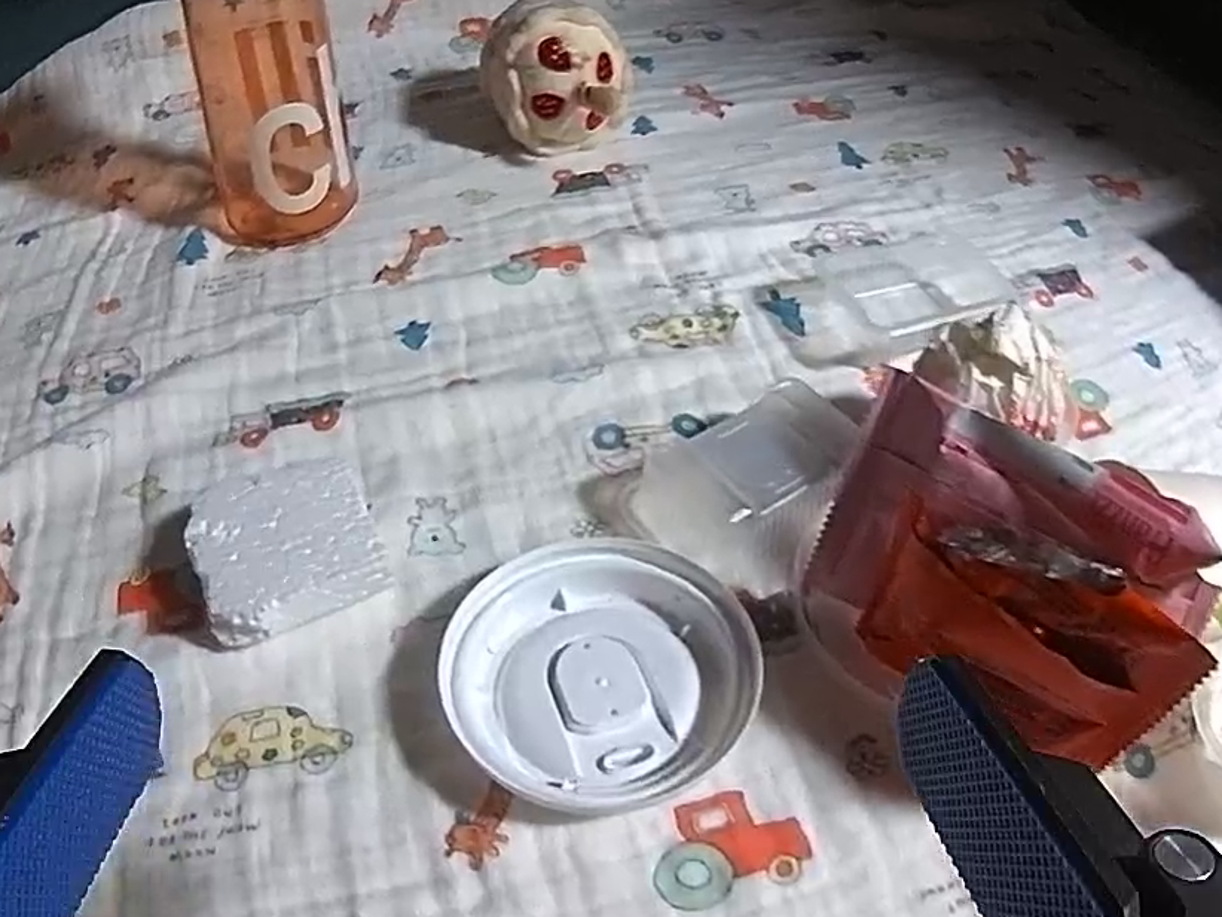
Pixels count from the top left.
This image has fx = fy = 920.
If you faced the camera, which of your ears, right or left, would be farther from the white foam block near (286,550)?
left

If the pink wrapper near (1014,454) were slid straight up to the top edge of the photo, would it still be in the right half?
yes

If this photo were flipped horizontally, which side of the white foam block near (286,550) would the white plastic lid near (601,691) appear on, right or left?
left

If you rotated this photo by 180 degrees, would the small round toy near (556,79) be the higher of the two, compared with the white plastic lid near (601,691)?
no

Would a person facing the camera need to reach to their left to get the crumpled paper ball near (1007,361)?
yes

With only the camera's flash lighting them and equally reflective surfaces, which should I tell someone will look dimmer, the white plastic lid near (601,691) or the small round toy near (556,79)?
the small round toy

